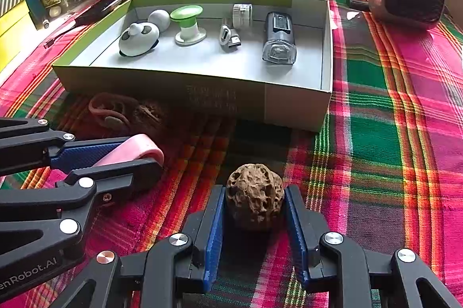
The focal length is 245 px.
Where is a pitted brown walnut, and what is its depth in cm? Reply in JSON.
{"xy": [254, 196], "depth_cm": 10.3}
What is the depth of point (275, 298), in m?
0.095
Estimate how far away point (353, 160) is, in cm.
13.9
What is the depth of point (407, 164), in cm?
13.6
